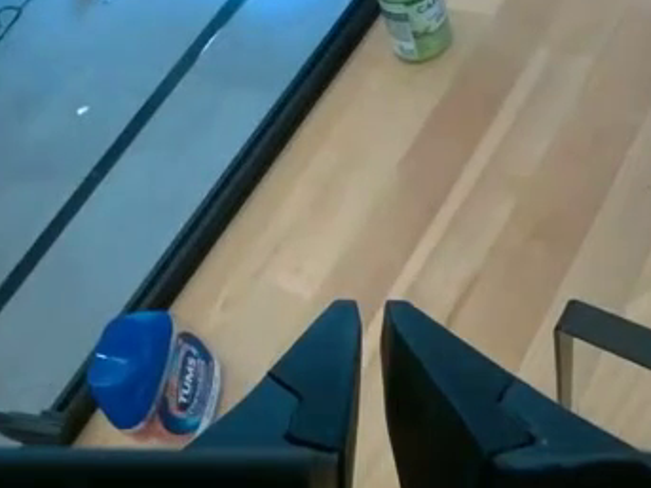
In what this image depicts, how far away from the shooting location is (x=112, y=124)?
6.352ft

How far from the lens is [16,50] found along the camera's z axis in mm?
2352

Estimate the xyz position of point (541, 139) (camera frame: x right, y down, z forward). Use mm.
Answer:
(150, -73, 429)

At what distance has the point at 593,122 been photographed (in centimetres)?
42.1

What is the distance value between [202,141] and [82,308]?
0.568 metres

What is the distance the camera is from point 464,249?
407 mm

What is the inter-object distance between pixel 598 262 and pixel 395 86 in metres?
0.216

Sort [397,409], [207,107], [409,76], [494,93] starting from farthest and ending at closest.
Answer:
[207,107], [409,76], [494,93], [397,409]

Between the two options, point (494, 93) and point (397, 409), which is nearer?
point (397, 409)

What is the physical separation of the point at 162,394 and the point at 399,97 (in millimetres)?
290

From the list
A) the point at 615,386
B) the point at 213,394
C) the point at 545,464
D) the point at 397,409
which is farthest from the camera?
the point at 213,394

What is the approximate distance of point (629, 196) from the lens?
1.270 feet

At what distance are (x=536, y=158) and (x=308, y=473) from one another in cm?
41.9

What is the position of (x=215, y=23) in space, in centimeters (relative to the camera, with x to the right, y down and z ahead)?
(-36.8, -73.5, 202.8)

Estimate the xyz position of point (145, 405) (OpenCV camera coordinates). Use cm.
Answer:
(-10.0, 8.9, 33.9)

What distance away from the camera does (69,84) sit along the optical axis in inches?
84.03

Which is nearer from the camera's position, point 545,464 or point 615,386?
point 545,464

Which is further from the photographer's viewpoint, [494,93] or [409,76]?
[409,76]

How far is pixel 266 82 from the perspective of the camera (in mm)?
1801

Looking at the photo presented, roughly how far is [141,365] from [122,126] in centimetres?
172.4

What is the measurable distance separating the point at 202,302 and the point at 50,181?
1659 mm

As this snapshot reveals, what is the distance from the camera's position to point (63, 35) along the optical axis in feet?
7.531

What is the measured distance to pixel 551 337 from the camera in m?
0.360
